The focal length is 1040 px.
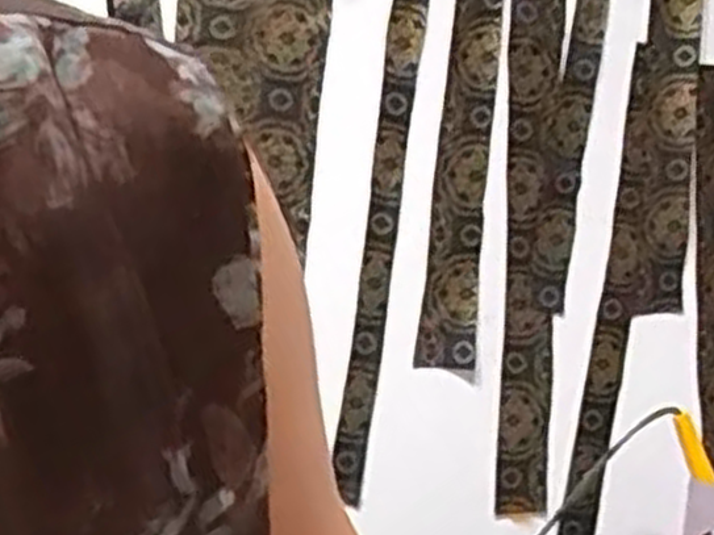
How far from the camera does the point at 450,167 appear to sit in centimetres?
82.9

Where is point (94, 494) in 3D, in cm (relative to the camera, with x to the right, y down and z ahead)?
(-5.6, 4.9, 22.6)

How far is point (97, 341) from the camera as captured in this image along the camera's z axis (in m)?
0.228

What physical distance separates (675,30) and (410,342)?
0.346 meters

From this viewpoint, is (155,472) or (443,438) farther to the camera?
(443,438)

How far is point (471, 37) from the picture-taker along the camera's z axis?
83.0 cm

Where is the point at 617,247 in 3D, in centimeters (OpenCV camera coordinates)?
(22.0, -1.7, 86.5)

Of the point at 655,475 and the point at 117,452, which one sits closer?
the point at 117,452

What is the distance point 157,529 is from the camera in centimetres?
23.7

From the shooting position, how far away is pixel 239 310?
0.275 metres

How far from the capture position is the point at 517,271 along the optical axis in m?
0.847

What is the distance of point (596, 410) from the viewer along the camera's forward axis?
0.863 metres

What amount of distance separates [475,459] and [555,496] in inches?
3.04

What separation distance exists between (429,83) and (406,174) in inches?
2.94

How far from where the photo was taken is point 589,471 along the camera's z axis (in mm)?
859

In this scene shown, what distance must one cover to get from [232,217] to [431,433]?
1.897 ft

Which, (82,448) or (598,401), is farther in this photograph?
(598,401)

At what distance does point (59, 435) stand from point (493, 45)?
0.673 meters

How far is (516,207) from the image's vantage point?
84.2cm

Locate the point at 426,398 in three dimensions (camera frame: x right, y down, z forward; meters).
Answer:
(0.056, 0.105, 0.831)

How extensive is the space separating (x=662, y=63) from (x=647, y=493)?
356 millimetres
